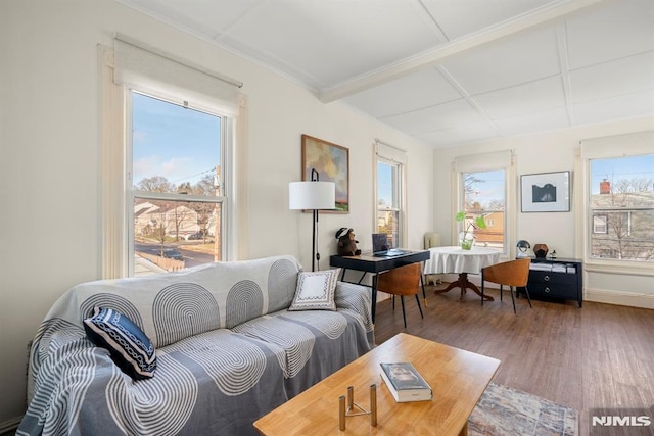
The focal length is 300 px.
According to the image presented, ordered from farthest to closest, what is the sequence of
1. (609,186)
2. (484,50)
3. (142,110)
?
(609,186), (484,50), (142,110)

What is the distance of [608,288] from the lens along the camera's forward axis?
435 centimetres

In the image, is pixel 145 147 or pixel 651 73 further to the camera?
pixel 651 73

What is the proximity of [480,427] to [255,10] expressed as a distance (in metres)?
3.03

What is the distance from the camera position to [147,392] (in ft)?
4.34

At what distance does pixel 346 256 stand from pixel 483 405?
75.7 inches

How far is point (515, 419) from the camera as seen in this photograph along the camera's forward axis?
1816 millimetres

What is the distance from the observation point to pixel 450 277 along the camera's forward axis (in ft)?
18.6

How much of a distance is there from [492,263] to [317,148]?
2.93 meters

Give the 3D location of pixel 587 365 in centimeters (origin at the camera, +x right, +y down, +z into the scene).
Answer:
(215, 121, 250)

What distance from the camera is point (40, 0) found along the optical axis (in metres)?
1.75

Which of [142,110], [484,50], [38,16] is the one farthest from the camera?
[484,50]

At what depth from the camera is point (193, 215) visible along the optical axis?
2.49 meters

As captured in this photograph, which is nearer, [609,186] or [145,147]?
[145,147]

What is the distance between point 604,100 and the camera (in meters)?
3.61

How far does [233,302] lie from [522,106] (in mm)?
4092

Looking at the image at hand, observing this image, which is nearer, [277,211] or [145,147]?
[145,147]

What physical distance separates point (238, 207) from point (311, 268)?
111cm

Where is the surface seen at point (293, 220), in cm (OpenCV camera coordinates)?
(-35, 2, 319)

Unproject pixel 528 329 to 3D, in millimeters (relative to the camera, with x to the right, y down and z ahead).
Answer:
(2193, 1211, 3293)

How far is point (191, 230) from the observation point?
2484 millimetres

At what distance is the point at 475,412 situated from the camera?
6.16 ft

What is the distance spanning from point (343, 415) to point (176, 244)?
1869mm
